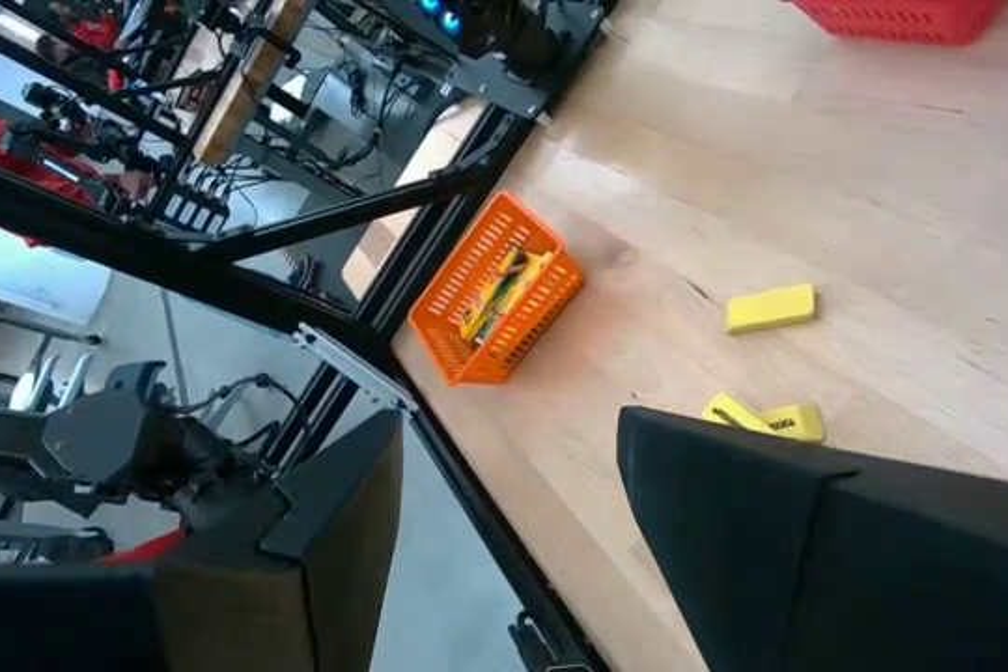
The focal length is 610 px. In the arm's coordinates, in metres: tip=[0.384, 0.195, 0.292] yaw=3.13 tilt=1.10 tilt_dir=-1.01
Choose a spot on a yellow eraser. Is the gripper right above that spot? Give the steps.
Yellow eraser: pixel (781, 307)
Spot straight below the gripper: (944, 574)
Offset right in the picture ≈ -0.034 m
Offset up in the picture ≈ 0.161 m
Picture right, in the arm's axes = (cos(yaw), sin(yaw)) = (cos(3.13), sin(3.13)) = (-1.000, 0.012)
Picture up, in the arm's axes = (-sin(yaw), cos(yaw)) = (-0.012, -1.000)
Move = offset right × picture right + offset up × picture up = -0.034 × (-1.000, 0.012) + 0.161 × (-0.012, -1.000) = (0.032, -0.161) m
New position = tip + move = (0.384, 0.195) + (0.032, -0.161) = (0.416, 0.034) m
Length of the move = √(0.032² + (-0.161)²) = 0.164 m
Lined up (within 0.02 m)? 0.164 ≥ 0.02, so no
